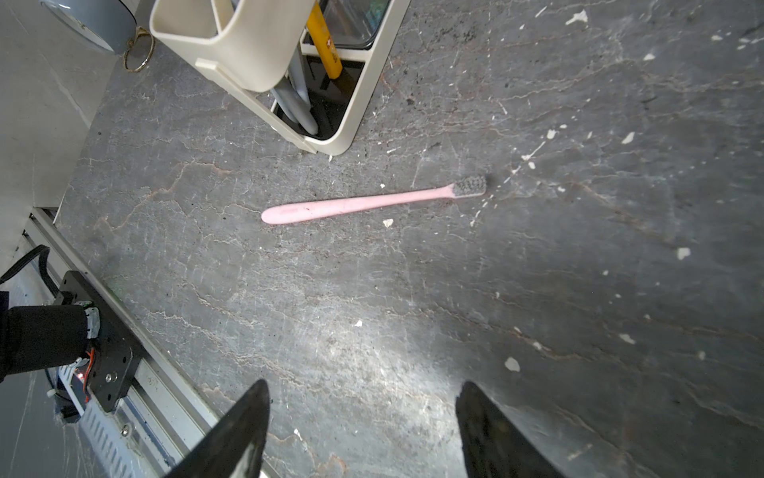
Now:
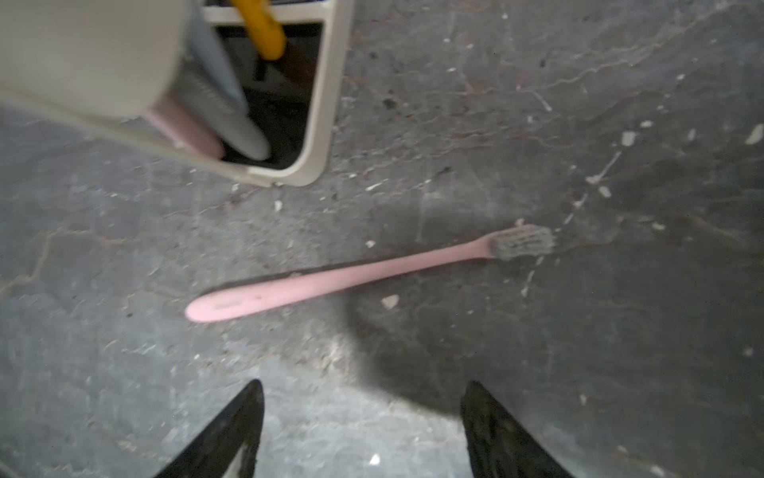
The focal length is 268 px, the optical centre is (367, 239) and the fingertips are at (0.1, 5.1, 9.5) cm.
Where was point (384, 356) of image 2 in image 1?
[378, 256]
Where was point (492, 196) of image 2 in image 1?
[462, 162]
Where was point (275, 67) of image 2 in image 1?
[333, 83]
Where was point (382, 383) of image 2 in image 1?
[373, 274]
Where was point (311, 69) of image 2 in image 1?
[354, 84]
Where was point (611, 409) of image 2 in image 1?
[514, 303]
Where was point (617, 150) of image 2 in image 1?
[543, 141]
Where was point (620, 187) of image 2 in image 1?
[541, 163]
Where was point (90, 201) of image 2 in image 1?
[215, 146]
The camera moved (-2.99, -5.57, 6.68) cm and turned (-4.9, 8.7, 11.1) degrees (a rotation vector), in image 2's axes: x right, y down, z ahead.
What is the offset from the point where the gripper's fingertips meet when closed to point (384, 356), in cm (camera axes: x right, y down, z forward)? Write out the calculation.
Match in image 1: (378, 256)
Lens distortion: small
With the camera's turn undone = (378, 256) rotated by (4.9, -8.7, -11.1) degrees = (338, 235)
Parallax in y = 235 - 356 = -121 px
Pixels from centre = 235 - 239 = -4 px
Depth = (focal length * move down - pixels from centre * move ahead) / parallax = (268 * (-5.57) - (-4) * 6.68) / (-121) = (-1492.76 - (-26.72)) / (-121) = -1466.04 / (-121) = 12.1 cm
Right of the camera ~ 0.8 cm
Down from the camera ~ 4.9 cm
From the fingertips = (right, down, depth) - fingertips = (0.8, 4.9, 12.1) - (0.1, 5.1, 9.5) = (0.7, -0.2, 2.6) cm
Is that point where the fingertips would close? no
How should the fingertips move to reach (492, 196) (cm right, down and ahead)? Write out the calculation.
Match in image 1: (462, 162)
Lens distortion: small
With the camera's turn undone = (462, 162) rotated by (4.9, -8.7, -11.1) degrees = (402, 127)
Parallax in x = 402 - 492 = -90 px
Pixels from centre = 402 - 367 = 35 px
Depth = (focal length * move right - pixels from centre * move ahead) / parallax = (268 * (-2.99) - 35 * 6.68) / (-90) = (-801.32 - 233.8) / (-90) = -1035.12 / (-90) = 11.5 cm
Right of the camera ~ 5.4 cm
Down from the camera ~ -1.7 cm
From the fingertips = (right, down, depth) - fingertips = (5.4, -1.7, 11.5) - (0.1, 5.1, 9.5) = (5.3, -6.8, 2.0) cm
Is that point where the fingertips would close? no
